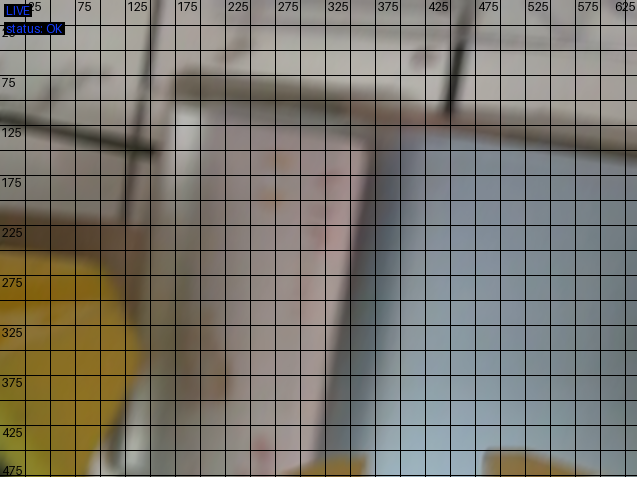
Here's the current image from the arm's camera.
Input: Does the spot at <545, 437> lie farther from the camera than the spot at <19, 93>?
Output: No.
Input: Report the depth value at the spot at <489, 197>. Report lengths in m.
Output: Approx. 0.137 meters.
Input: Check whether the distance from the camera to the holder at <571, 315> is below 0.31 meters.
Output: Yes.
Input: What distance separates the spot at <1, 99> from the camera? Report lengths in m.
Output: Approx. 0.271 meters.
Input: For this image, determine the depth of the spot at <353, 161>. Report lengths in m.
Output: Approx. 0.160 meters.
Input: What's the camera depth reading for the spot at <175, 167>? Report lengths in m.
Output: Approx. 0.200 meters.
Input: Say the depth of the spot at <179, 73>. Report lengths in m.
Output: Approx. 0.210 meters.
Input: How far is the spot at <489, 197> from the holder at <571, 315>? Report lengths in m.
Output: Approx. 0.025 meters.
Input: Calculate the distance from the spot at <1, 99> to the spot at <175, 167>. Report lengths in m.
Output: Approx. 0.103 meters.
